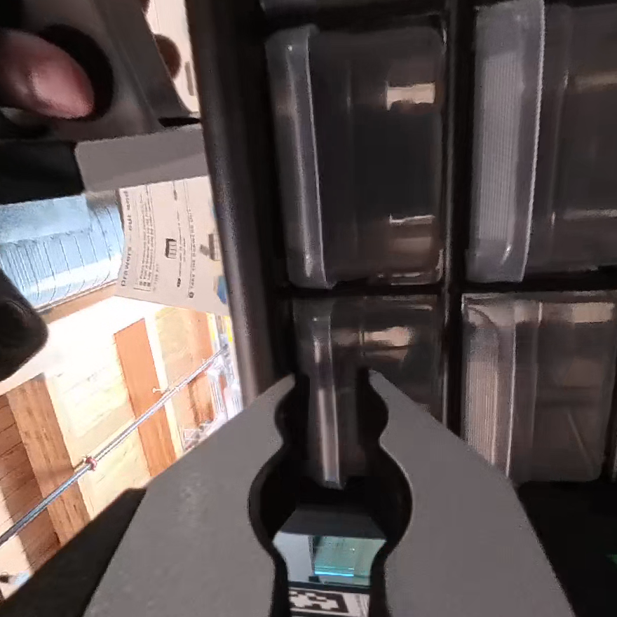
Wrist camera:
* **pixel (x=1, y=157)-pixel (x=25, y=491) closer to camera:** Pixel (x=1, y=157).
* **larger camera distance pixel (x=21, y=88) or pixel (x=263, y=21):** Pixel (x=21, y=88).
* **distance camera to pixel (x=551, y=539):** 0.08 m.
